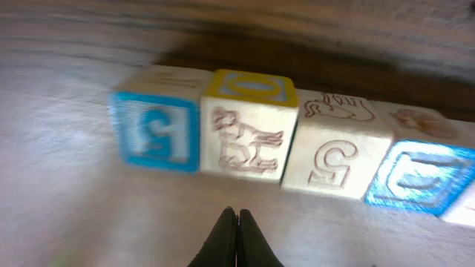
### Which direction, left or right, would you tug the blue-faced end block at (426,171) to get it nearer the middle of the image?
left

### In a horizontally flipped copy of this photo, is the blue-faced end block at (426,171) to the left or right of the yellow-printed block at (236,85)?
left

